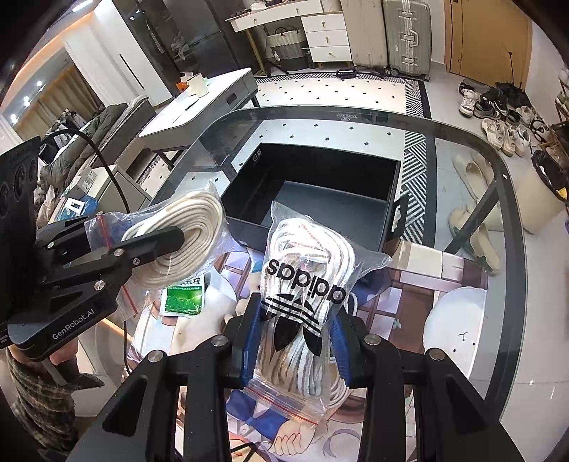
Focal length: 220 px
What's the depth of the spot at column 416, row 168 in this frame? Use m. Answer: 0.724 m, roughly.
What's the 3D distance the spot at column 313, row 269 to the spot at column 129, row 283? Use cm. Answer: Close to 13.0 cm.
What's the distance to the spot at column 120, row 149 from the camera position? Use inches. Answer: Roughly 46.6 in.
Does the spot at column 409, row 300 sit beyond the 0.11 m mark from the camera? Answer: Yes.
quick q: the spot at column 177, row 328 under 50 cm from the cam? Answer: Yes.
